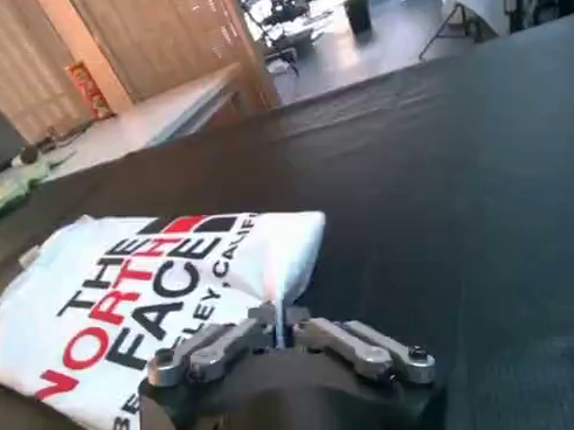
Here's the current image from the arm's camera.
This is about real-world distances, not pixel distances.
Q1. The point at (20,44) and the point at (29,44): distance? Round it. Don't use digits.
A1. Four centimetres.

Q2. Which is the far one, the point at (20,44) or the point at (119,30)?
A2. The point at (20,44).

Q3. How far is the point at (137,54) from where the picture was taken? Round it. Don't use digits.
A3. One hundred forty-one centimetres.

